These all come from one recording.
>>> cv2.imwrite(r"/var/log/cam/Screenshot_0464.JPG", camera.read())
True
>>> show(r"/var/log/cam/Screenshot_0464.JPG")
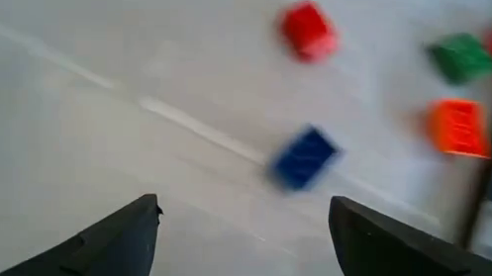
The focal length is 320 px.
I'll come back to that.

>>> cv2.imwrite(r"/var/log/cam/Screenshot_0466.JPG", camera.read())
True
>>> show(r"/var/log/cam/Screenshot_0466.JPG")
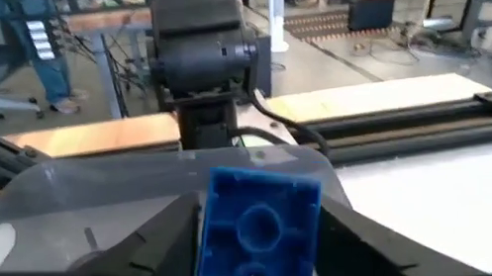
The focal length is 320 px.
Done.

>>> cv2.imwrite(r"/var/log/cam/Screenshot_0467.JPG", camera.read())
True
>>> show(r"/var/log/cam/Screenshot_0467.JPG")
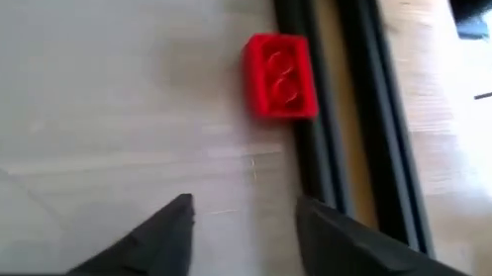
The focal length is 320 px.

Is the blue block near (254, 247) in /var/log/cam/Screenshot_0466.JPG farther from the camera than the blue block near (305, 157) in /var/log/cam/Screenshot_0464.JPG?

no

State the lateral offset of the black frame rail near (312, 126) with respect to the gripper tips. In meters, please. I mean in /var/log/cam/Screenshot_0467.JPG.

0.048 to the right

